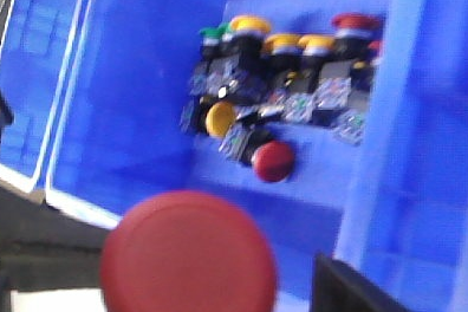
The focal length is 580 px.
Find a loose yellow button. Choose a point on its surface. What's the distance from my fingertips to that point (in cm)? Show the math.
Where the fingertips would meet: pixel (163, 309), depth ~ 11.7 cm
Loose yellow button: pixel (222, 121), depth ~ 59.1 cm
Forward = object depth - fingertip depth = 59.1 - 11.7 = 47.4 cm
Right of the fingertips ~ 7.2 cm
Down from the fingertips ~ -6.1 cm
Straight-line distance = sqrt(forward**2 + right**2 + down**2) = sqrt(47.4**2 + 7.2**2 + (-6.1)**2) = 48.3 cm
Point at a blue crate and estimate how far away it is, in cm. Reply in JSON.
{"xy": [128, 57], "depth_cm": 63.3}
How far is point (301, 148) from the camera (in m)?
0.517
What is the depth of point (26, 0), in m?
1.016
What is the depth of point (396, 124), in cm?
23.5
